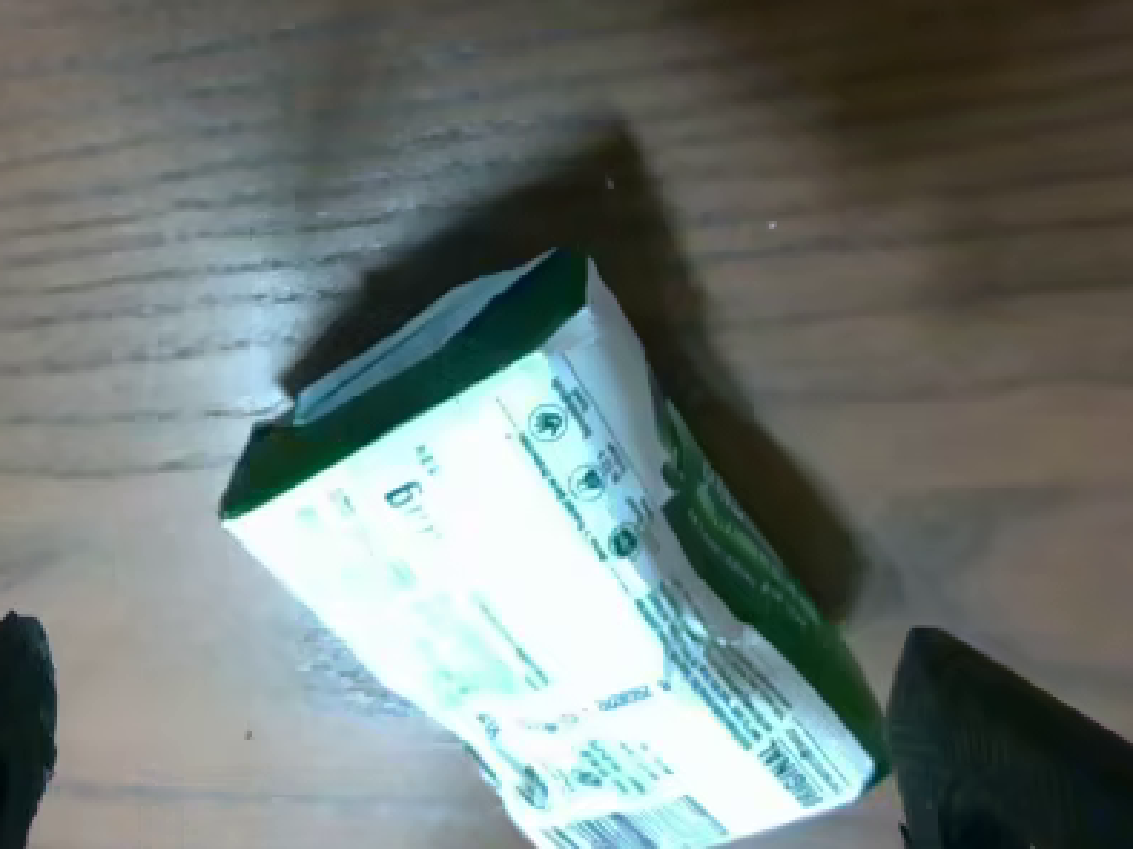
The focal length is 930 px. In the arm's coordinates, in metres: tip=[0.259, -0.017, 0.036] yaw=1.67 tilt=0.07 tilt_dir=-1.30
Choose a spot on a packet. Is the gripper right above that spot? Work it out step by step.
Packet: at (483, 503)
Where the gripper would land: (479, 589)
Error right in the picture ≈ 0.000 m
Error up in the picture ≈ 0.012 m
Picture right, in the arm's axes = (cos(yaw), sin(yaw)) = (cos(1.67), sin(1.67)) = (-0.099, 0.995)
Picture up, in the arm's axes = (-sin(yaw), cos(yaw)) = (-0.995, -0.099)
Move = error right × picture right + error up × picture up = 0.000 × (-0.099, 0.995) + 0.012 × (-0.995, -0.099) = (-0.012, -0.001) m
New position = tip + move = (0.259, -0.017) + (-0.012, -0.001) = (0.247, -0.018) m
Length of the move = √((-0.012)² + (-0.001)²) = 0.012 m
Lined up (within 0.02 m)? 0.012 < 0.02, so yes
